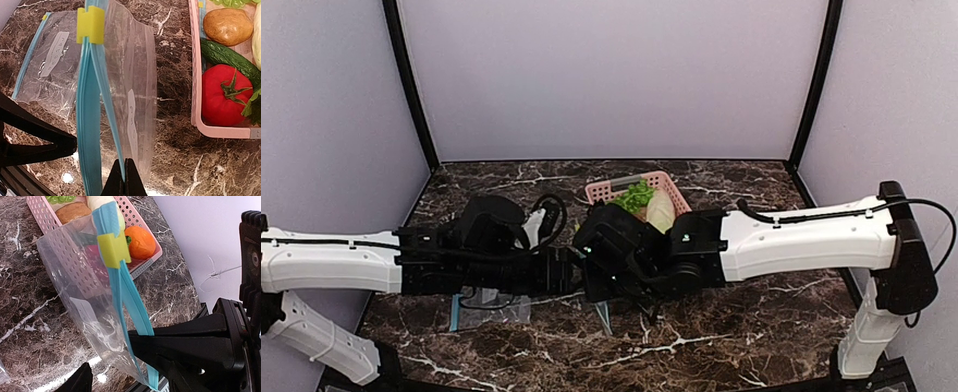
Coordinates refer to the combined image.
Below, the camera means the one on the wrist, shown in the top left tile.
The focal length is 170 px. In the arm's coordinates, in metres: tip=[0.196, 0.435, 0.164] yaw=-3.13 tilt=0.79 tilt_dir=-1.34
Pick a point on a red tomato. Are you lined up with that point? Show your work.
Red tomato: pixel (222, 93)
Spot straight below the gripper: (146, 148)
Offset right in the image ≈ 0.099 m
Offset up in the image ≈ 0.060 m
Image right, in the arm's axes = (cos(yaw), sin(yaw)) = (cos(-3.13), sin(-3.13)) = (-1.000, -0.012)
Image up, in the arm's axes = (-sin(yaw), cos(yaw)) = (0.012, -1.000)
Move = offset right · image right + offset up · image up = 0.099 · (-1.000, -0.012) + 0.060 · (0.012, -1.000) = (-0.098, -0.061) m
Goal = tip + move = (0.196, 0.435) + (-0.098, -0.061) = (0.098, 0.374) m
Length of the move = √((-0.098)² + (-0.061)²) = 0.115 m
Lined up (within 0.02 m)? 0.115 ≥ 0.02, so no
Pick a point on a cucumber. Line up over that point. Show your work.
Cucumber: pixel (224, 59)
Spot straight below the gripper: (146, 148)
Offset right in the image ≈ 0.124 m
Offset up in the image ≈ 0.116 m
Image right, in the arm's axes = (cos(yaw), sin(yaw)) = (cos(-3.13), sin(-3.13)) = (-1.000, -0.012)
Image up, in the arm's axes = (-sin(yaw), cos(yaw)) = (0.012, -1.000)
Move = offset right · image right + offset up · image up = 0.124 · (-1.000, -0.012) + 0.116 · (0.012, -1.000) = (-0.123, -0.117) m
Goal = tip + move = (0.196, 0.435) + (-0.123, -0.117) = (0.073, 0.318) m
Length of the move = √((-0.123)² + (-0.117)²) = 0.170 m
Lined up before moving (within 0.02 m)? 0.170 ≥ 0.02, so no
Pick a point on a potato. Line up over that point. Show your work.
Potato: pixel (227, 26)
Spot straight below the gripper: (146, 148)
Offset right in the image ≈ 0.136 m
Offset up in the image ≈ 0.161 m
Image right, in the arm's axes = (cos(yaw), sin(yaw)) = (cos(-3.13), sin(-3.13)) = (-1.000, -0.012)
Image up, in the arm's axes = (-sin(yaw), cos(yaw)) = (0.012, -1.000)
Move = offset right · image right + offset up · image up = 0.136 · (-1.000, -0.012) + 0.161 · (0.012, -1.000) = (-0.134, -0.163) m
Goal = tip + move = (0.196, 0.435) + (-0.134, -0.163) = (0.062, 0.272) m
Length of the move = √((-0.134)² + (-0.163)²) = 0.211 m
Lined up before moving (within 0.02 m)? 0.211 ≥ 0.02, so no
